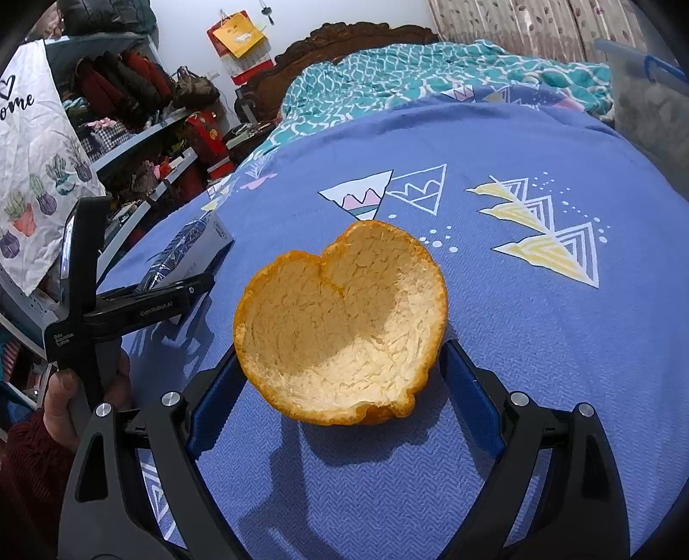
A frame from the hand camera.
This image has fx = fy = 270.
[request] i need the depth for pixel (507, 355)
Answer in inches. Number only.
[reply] 4.3
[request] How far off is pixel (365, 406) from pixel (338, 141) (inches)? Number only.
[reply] 18.2
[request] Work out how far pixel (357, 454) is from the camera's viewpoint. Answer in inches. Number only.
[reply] 4.1
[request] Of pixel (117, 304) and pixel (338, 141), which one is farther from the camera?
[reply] pixel (338, 141)
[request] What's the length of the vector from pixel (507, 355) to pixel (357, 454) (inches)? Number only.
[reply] 3.4
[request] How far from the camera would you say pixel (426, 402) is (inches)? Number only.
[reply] 4.4
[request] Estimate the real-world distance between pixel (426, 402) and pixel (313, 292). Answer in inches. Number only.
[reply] 2.9
